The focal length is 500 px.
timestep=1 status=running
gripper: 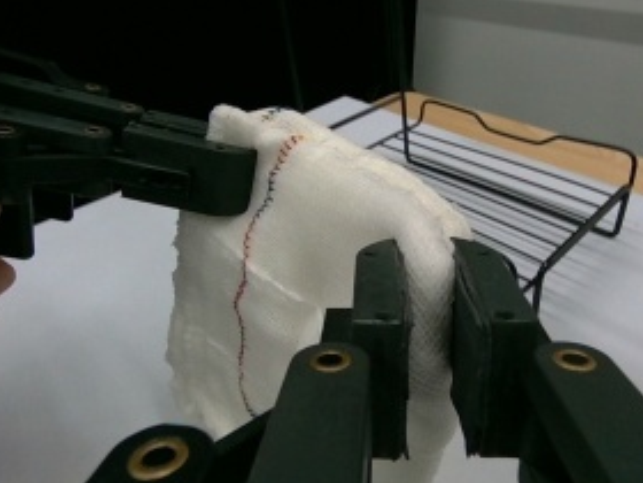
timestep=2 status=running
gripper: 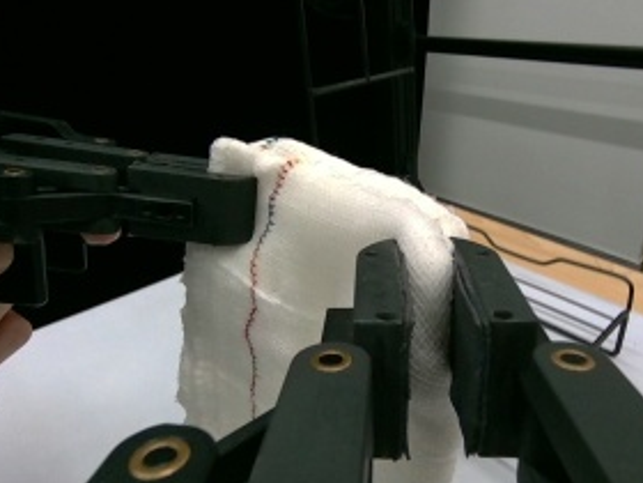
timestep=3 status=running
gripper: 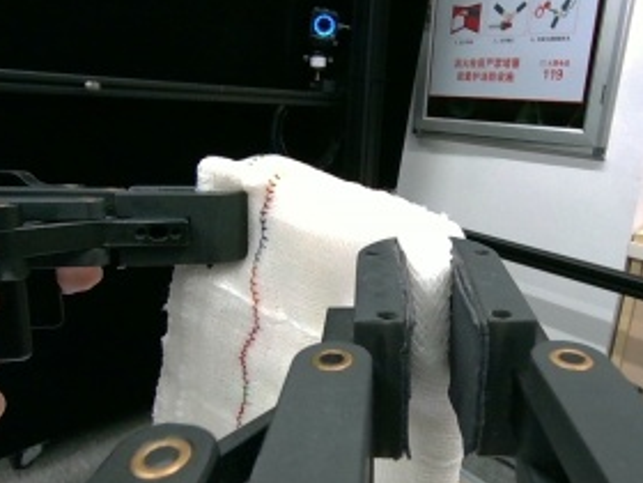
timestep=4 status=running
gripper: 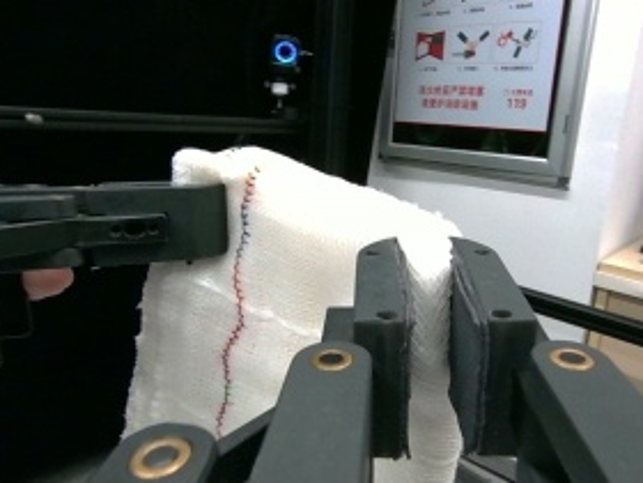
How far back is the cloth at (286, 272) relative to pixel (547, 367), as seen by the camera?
roughly 9.4 cm
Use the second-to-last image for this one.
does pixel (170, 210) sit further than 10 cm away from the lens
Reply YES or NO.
YES
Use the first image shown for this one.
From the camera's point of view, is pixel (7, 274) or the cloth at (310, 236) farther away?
pixel (7, 274)
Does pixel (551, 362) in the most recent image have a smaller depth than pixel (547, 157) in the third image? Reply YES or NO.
YES
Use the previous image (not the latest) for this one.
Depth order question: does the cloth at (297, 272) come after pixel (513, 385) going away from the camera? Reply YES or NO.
YES
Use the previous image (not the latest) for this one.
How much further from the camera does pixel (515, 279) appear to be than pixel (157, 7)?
roughly 31.0 cm
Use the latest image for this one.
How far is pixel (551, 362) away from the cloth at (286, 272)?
roughly 10.1 cm
